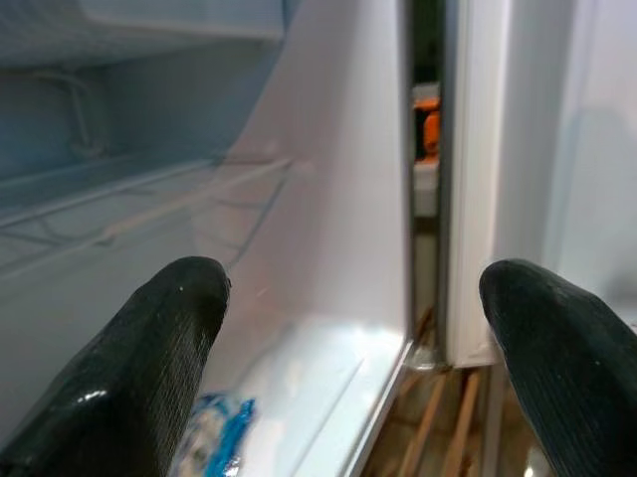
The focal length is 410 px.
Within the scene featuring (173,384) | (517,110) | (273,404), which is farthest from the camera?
(273,404)

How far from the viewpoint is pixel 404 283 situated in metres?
0.38

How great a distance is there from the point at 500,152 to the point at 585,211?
0.310 ft

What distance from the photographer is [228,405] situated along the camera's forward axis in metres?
0.32

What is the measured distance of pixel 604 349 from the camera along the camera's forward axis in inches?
2.45

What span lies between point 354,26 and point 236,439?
330 mm

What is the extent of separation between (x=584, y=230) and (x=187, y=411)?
358mm

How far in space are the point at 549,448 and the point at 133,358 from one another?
2.88 inches

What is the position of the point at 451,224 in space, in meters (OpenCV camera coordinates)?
(0.109, -0.012, 0.341)

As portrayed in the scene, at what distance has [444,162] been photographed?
1.068ft

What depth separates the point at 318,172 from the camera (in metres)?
0.37

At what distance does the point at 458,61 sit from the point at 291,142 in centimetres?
15.7

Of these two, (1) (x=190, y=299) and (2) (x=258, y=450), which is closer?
(1) (x=190, y=299)

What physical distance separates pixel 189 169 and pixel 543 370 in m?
0.37

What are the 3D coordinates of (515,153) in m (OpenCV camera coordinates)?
(0.146, -0.064, 0.305)

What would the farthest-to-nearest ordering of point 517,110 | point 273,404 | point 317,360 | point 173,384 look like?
point 317,360, point 273,404, point 517,110, point 173,384

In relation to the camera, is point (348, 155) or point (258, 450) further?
point (348, 155)

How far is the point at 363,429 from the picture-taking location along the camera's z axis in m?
0.32

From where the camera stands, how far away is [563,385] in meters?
0.07

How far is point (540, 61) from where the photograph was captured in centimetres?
27.9

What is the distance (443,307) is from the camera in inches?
14.74

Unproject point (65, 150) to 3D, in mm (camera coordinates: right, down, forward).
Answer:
(-271, -92, 424)

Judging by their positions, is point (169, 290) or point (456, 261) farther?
point (456, 261)
